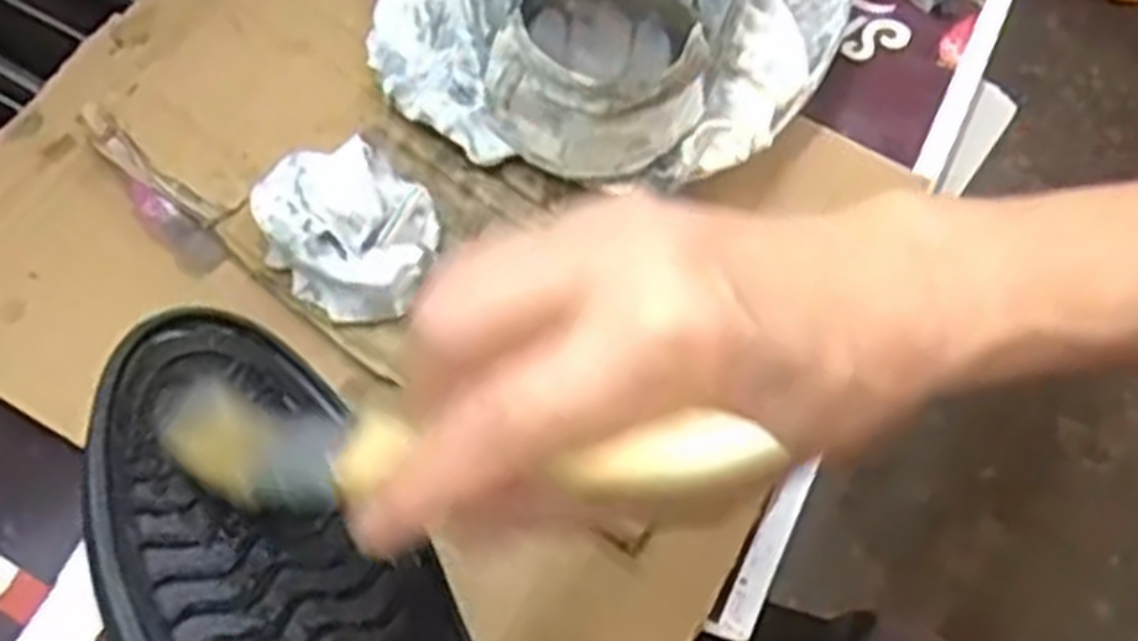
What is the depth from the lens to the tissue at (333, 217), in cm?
40.7
